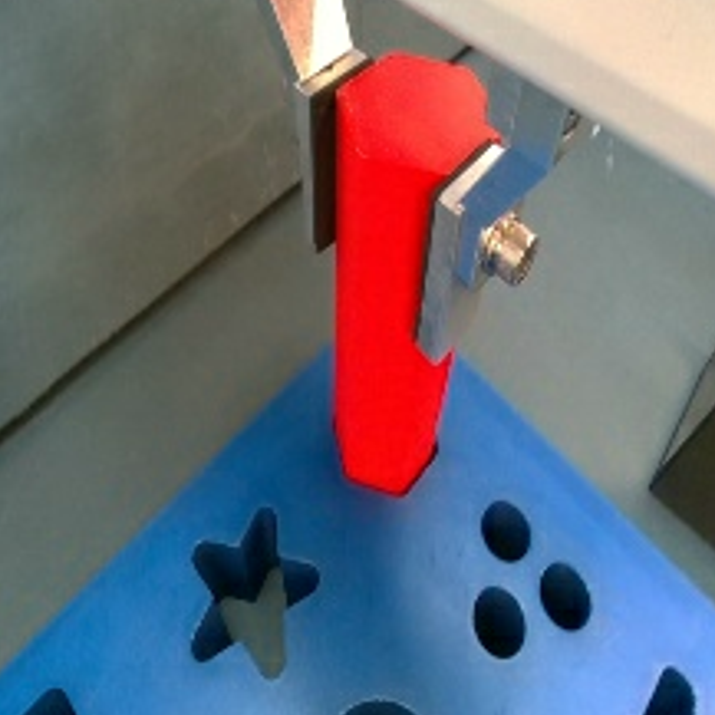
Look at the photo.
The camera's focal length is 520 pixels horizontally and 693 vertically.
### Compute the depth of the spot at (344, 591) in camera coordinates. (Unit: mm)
178 mm

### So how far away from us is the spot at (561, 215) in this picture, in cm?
34.8 cm

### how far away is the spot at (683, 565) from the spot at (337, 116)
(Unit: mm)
227 mm

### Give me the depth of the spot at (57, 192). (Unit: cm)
25.9 cm

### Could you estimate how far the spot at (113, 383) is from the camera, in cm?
27.0 cm

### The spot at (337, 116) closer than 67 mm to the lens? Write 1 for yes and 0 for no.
0

